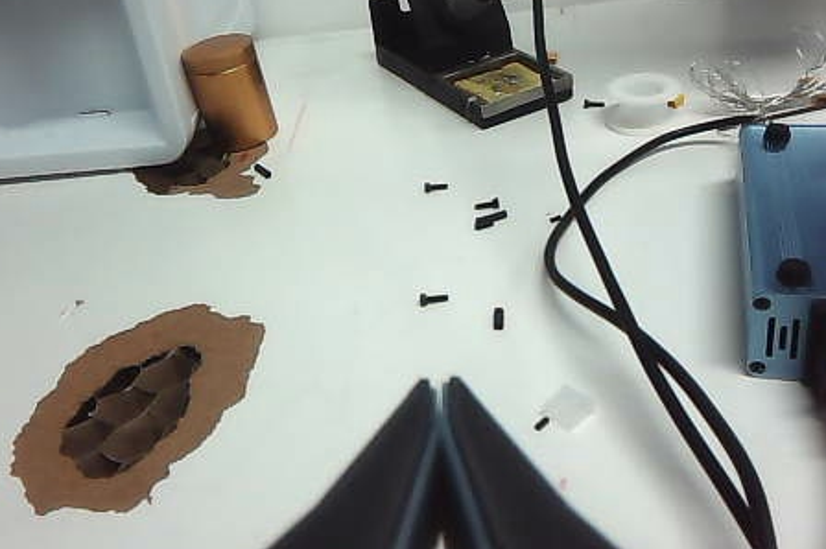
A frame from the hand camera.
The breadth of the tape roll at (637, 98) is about 1.5 inches.
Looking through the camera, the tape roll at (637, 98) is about 21.0 inches away.
